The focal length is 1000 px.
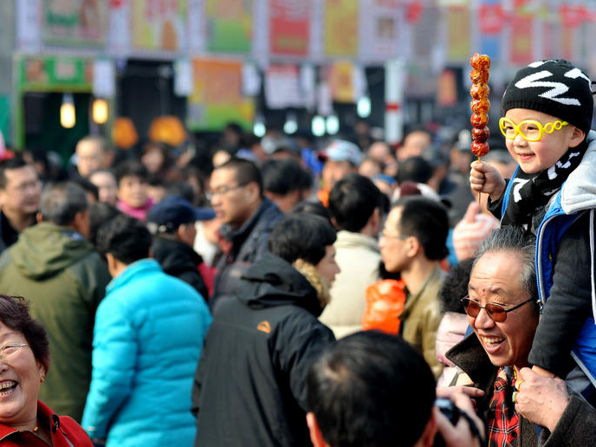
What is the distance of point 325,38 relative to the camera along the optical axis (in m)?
22.4

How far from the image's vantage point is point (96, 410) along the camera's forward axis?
17.4ft

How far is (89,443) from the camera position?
11.3ft

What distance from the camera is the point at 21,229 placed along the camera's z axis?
7.10 meters

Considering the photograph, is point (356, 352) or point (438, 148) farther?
point (438, 148)

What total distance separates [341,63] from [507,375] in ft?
66.8

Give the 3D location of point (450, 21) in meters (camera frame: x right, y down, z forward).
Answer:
(4.25, -5.62, 27.68)

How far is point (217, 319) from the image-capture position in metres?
4.60

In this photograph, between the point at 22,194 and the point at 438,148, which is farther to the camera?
the point at 438,148

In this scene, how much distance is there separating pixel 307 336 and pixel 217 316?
1.70ft

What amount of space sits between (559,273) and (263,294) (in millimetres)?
1933

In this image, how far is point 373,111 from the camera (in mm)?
26165

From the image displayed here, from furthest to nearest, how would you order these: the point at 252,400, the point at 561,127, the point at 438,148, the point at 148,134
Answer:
the point at 148,134 > the point at 438,148 > the point at 252,400 > the point at 561,127

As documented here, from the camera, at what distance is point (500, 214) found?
3292 mm

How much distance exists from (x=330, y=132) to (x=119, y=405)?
19.7 meters

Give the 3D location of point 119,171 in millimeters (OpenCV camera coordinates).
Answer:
(-1876, -549, 10574)

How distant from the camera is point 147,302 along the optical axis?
5.29m

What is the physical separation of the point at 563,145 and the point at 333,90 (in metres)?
20.1

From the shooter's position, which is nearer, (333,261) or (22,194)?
(333,261)

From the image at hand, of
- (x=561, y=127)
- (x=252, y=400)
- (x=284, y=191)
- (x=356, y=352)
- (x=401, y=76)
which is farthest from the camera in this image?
(x=401, y=76)

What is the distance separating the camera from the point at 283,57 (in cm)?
2126

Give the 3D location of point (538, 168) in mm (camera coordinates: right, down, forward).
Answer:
(721, -165, 2972)

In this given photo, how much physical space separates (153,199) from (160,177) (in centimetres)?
145
